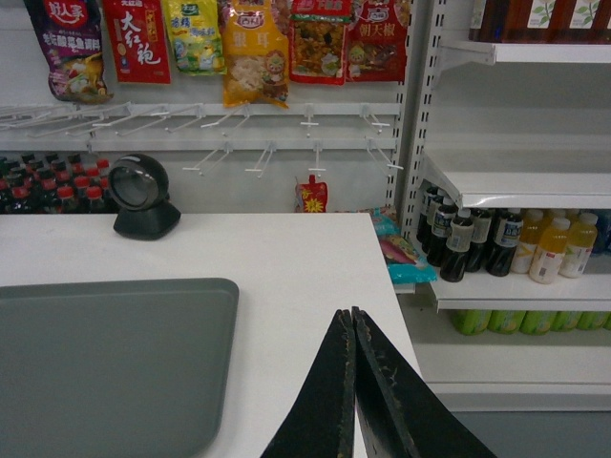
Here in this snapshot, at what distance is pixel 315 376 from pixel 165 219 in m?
0.631

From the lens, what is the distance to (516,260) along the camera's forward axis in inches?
41.48

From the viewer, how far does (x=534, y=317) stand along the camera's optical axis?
1.173 m

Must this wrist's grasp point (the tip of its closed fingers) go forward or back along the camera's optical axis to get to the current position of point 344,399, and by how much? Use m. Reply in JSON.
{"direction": "back", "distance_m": 0.032}

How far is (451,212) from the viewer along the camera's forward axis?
102.4 cm

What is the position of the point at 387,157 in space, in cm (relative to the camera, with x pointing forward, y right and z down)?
(113.4, 21.6, -23.2)

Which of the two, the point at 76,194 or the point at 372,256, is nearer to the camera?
the point at 372,256

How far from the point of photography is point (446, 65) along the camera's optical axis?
96.9 centimetres

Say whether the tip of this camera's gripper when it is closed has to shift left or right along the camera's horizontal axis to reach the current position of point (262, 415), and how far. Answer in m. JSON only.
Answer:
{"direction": "left", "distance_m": 0.058}

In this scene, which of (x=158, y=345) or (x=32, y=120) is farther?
(x=32, y=120)

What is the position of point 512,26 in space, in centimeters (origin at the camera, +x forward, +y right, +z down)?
(77.2, 40.1, -42.7)

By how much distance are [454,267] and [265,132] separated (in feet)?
2.110

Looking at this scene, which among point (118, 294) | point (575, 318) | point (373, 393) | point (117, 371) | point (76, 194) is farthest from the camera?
point (575, 318)

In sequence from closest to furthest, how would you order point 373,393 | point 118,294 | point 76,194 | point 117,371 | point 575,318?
point 373,393 < point 117,371 < point 118,294 < point 76,194 < point 575,318

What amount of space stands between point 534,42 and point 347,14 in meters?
0.419

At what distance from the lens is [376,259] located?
599 mm

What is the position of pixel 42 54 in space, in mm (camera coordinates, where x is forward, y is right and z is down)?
(969, -695, -464)

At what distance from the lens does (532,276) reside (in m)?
1.045

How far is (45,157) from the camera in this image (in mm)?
1062

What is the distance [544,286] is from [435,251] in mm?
300

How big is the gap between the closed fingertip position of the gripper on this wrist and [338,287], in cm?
43.4

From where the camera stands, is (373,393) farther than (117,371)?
No

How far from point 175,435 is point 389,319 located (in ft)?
0.886

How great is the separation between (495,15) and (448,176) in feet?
1.164

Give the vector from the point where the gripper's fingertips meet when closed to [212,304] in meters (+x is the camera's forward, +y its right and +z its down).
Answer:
(0.391, -0.140, 0.066)

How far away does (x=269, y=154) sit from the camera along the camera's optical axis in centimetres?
112.7

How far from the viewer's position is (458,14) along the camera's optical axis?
3.167ft
